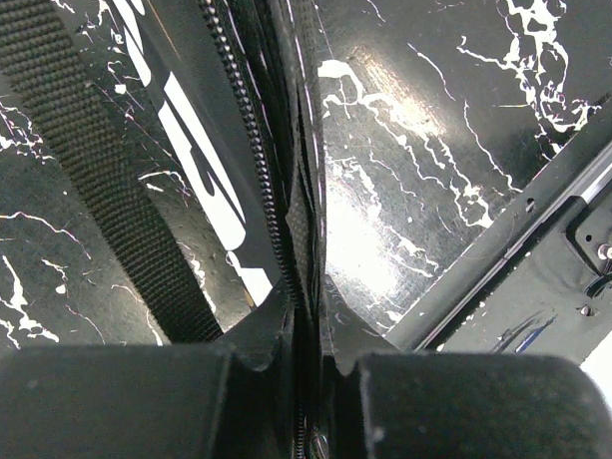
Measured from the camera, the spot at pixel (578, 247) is 32 cm away.
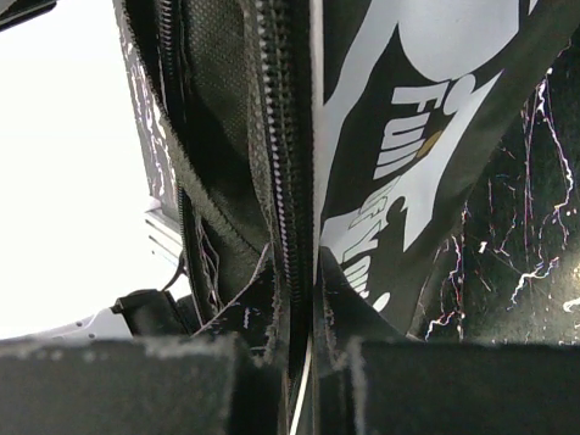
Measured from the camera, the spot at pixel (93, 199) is 77 cm away.
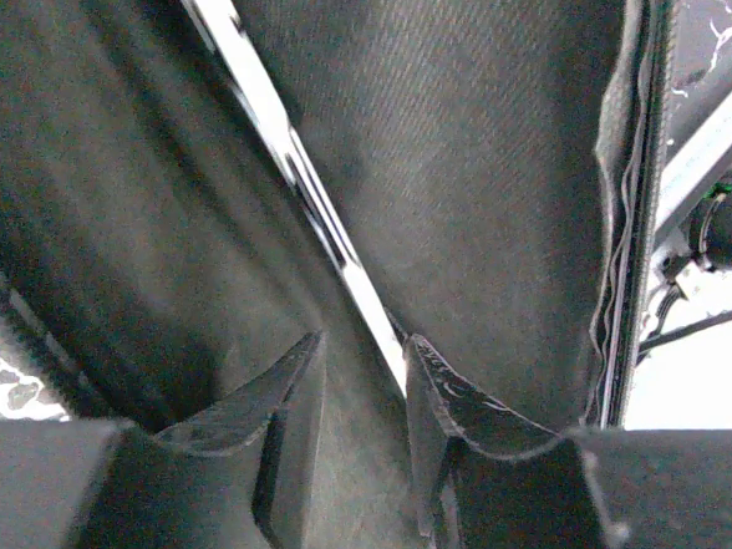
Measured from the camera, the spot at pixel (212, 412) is 8 cm away.
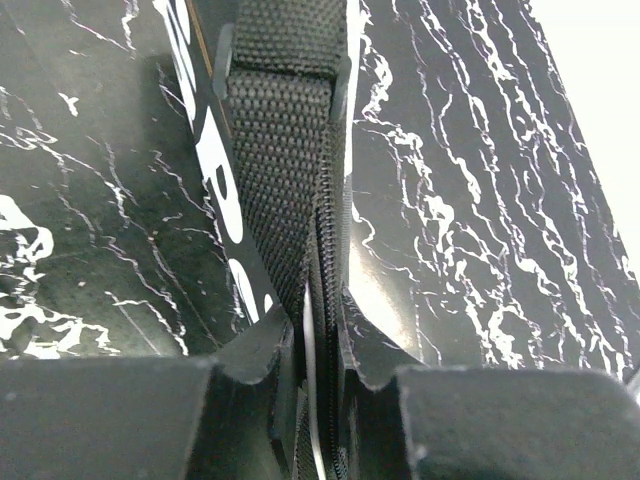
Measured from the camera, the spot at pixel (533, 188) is 46 cm away.
